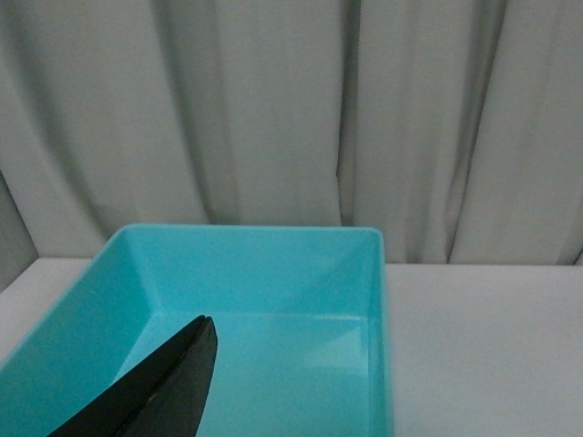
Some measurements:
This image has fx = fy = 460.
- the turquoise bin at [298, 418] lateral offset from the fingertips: 5.2 cm left
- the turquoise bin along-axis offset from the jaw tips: 16.3 cm
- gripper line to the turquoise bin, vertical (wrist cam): 25.1 cm down
